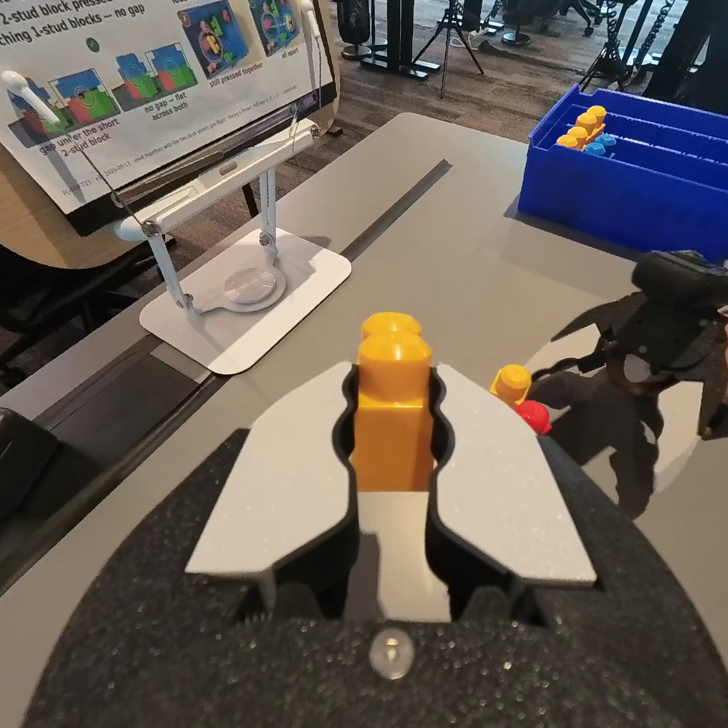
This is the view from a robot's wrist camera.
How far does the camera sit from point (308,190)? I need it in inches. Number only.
24.7

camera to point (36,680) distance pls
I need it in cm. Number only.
25.8

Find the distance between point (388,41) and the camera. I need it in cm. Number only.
286.8

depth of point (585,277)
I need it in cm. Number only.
47.5

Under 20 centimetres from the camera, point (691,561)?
no

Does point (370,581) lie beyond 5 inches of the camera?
yes

